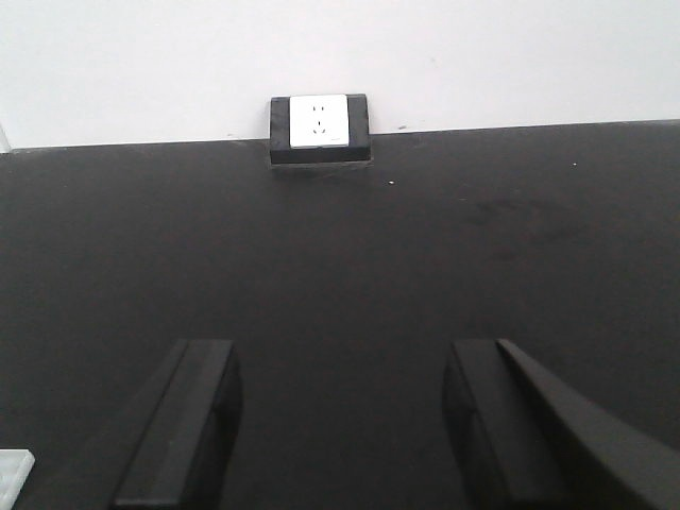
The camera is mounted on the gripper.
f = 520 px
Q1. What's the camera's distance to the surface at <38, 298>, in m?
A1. 0.56

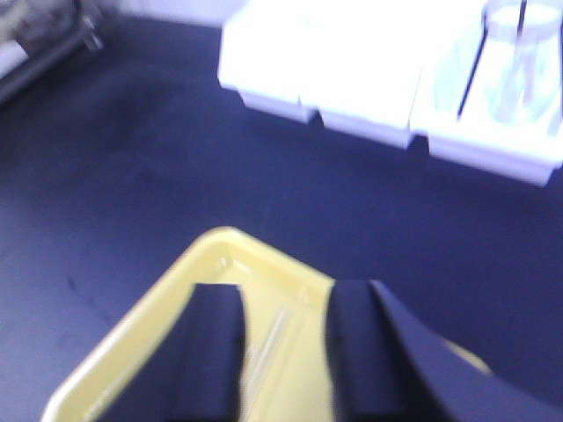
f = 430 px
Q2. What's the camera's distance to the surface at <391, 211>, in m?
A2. 0.50

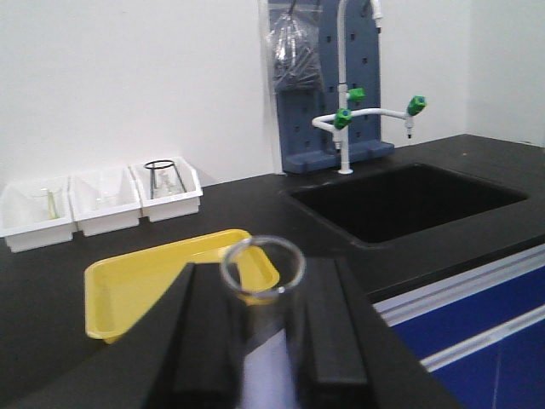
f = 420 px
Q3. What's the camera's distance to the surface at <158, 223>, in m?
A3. 1.07

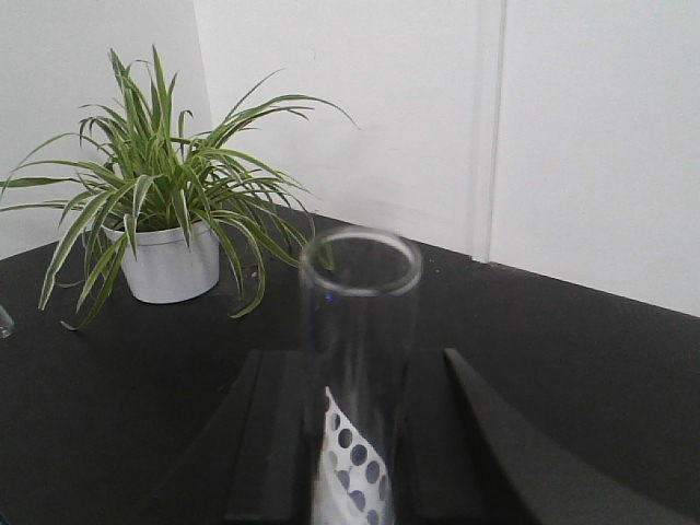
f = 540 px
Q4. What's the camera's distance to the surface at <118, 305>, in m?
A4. 0.85

